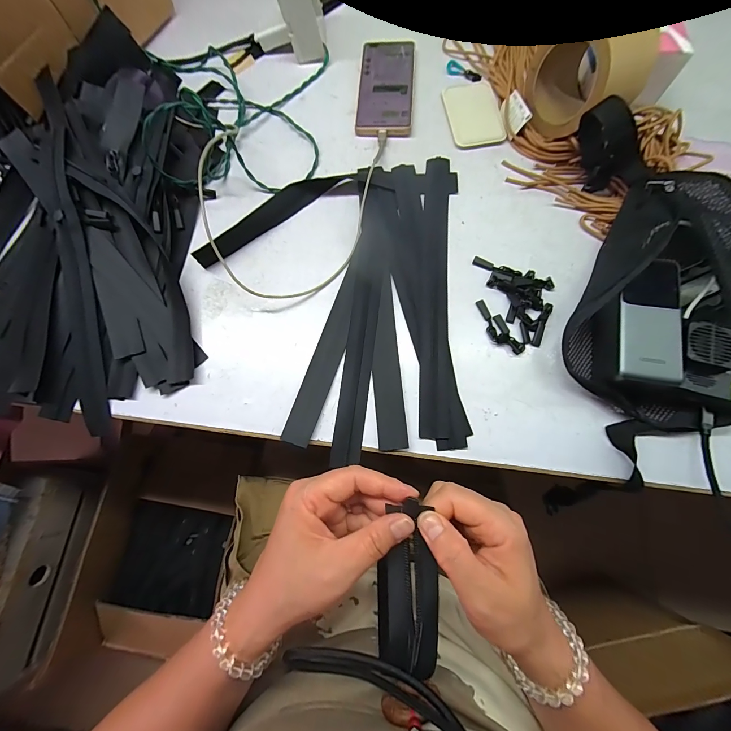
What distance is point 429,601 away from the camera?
0.21 m

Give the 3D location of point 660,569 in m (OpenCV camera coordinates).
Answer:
(0.846, 0.585, 0.919)

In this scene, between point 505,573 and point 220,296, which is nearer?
point 505,573

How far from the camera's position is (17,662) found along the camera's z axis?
60.3cm

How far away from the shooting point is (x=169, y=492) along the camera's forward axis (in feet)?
2.79

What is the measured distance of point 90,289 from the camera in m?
0.36

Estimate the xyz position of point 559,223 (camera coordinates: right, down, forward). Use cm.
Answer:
(23.7, -17.3, 39.1)

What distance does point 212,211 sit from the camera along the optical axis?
1.342 ft

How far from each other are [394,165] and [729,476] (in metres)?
0.51

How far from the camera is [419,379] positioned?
0.35 metres

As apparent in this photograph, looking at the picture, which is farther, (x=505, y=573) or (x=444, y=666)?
(x=444, y=666)

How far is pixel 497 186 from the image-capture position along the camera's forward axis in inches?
16.01

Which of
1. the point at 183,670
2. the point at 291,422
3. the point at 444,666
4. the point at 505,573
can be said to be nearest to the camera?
the point at 505,573

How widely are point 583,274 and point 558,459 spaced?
214mm

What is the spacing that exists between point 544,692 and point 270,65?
748mm

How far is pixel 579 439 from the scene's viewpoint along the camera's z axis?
13.11 inches

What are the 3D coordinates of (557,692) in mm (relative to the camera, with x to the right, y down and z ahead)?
(121, 206, 202)

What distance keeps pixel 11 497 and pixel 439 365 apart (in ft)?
2.51

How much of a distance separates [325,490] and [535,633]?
15.5cm

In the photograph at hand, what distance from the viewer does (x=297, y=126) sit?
437 mm

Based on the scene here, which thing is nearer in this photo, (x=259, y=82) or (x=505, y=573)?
(x=505, y=573)

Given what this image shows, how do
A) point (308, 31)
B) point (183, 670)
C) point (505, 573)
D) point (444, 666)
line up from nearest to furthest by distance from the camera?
point (505, 573), point (183, 670), point (444, 666), point (308, 31)

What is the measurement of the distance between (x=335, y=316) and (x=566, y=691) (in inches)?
13.66
